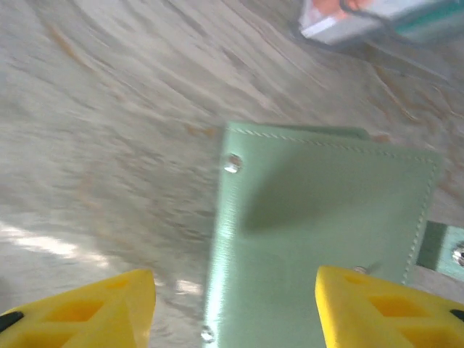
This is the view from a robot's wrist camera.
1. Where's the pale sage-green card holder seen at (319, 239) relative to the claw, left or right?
right
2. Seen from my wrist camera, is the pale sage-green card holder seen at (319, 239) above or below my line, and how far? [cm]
up: 0.3 cm
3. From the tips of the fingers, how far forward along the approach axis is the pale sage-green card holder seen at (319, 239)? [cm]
about 1.8 cm
